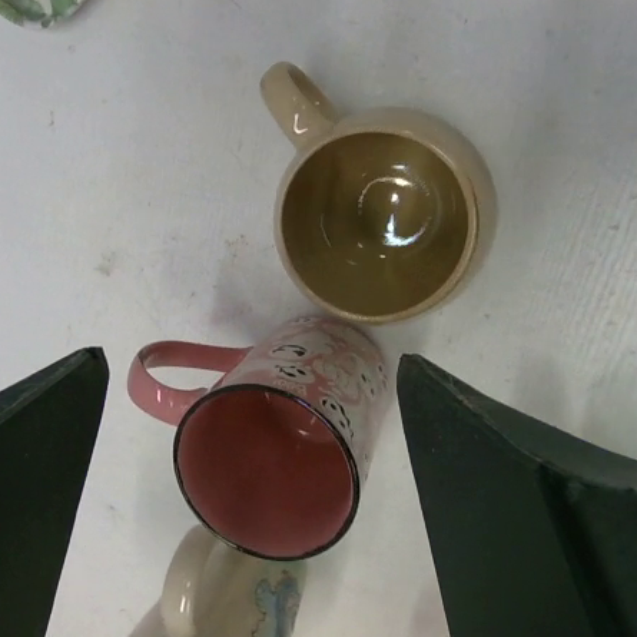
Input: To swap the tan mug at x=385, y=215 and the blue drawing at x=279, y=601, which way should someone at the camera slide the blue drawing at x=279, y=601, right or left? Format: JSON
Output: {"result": "right"}
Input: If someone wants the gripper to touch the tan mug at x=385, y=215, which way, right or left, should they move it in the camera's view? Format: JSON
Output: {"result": "right"}
